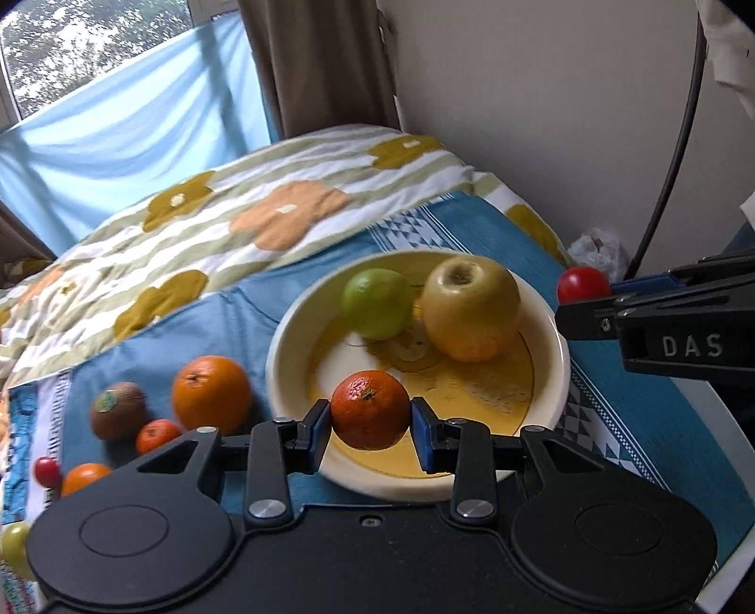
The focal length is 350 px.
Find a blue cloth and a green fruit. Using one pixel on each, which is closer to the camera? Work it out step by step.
Blue cloth: pixel (182, 109), depth ≈ 110.9 cm
Green fruit: pixel (378, 297), depth ≈ 24.4 cm
Depths: 24.4 < 110.9
Closer to the camera: green fruit
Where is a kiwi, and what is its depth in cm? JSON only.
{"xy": [119, 414], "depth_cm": 22.7}
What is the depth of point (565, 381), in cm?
19.2
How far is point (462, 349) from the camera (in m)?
0.226
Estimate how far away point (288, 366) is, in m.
0.243
